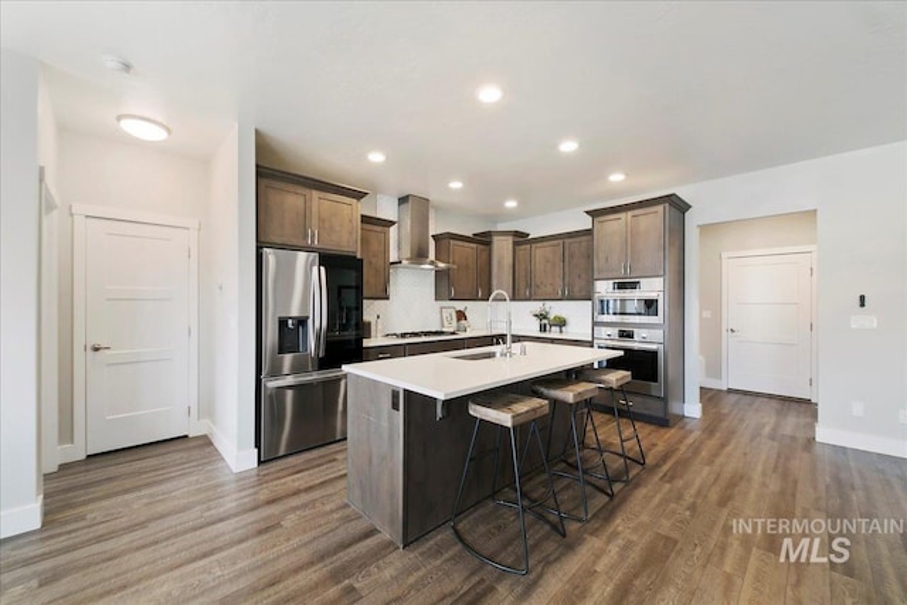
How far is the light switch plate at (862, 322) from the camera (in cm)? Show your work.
Edges: (850, 321), (877, 322)
Actual size ≈ 26.0 cm
Size in pixels = √((877 − 850)² + (322 − 321)²) = 27 px
Focal length ≈ 370 px
Distance from the camera = focal length × actual size / size in pixels = 370 × 26.0 / 27 = 356.3 cm
